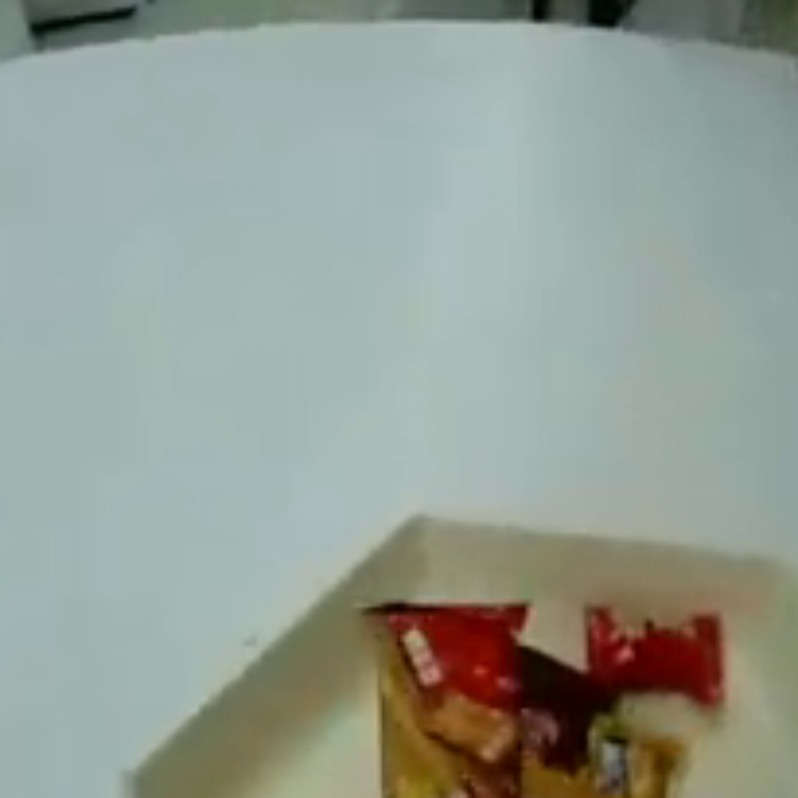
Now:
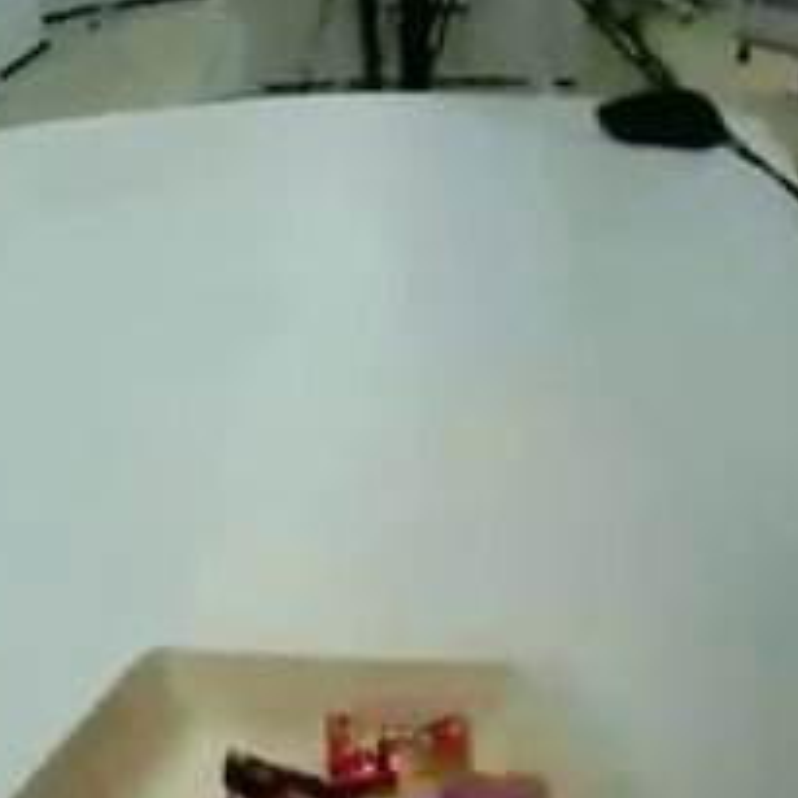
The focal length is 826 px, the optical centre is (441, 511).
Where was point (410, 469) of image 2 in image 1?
[643, 375]
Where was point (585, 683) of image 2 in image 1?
out of view
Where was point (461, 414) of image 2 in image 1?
[690, 330]
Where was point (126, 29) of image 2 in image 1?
out of view
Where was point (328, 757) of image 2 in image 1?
[587, 647]
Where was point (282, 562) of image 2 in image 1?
[518, 451]
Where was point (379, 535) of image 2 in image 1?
[615, 434]
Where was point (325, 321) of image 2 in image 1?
[548, 229]
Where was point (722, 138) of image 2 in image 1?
out of view
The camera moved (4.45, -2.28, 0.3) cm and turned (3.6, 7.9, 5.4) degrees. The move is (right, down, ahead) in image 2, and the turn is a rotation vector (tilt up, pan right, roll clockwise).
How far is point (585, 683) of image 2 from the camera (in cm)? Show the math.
Same point in image 1: out of view, so can't triangulate
Depth ≈ 26.8 cm
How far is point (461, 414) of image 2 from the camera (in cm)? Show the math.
Same point in image 1: (690, 330)
Lens distortion: too large to triangulate
Depth ≈ 35.6 cm
